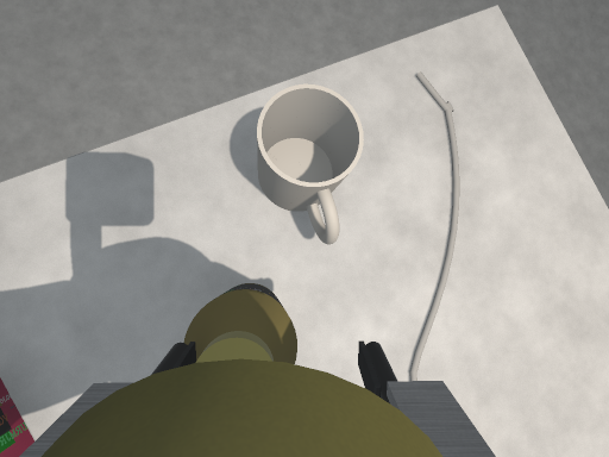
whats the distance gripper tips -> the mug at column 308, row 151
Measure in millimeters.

202 mm

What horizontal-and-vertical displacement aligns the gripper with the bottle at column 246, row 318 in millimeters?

15 mm left, 10 mm up

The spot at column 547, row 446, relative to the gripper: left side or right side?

Right

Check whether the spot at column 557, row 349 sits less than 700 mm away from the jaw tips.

Yes

